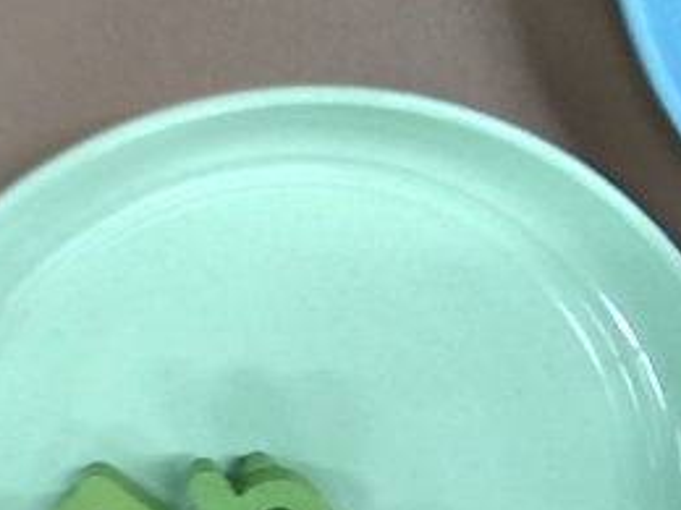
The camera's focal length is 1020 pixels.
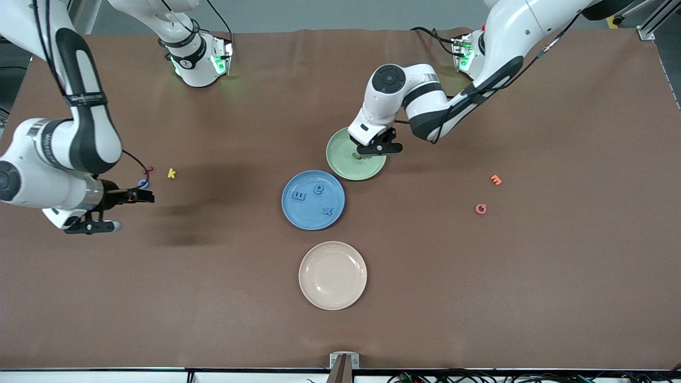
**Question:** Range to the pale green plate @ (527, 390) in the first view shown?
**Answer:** roughly 23.5 centimetres

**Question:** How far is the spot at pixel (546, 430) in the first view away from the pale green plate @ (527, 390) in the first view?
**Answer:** roughly 1.1 centimetres

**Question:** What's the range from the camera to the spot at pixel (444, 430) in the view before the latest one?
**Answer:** roughly 23.4 centimetres

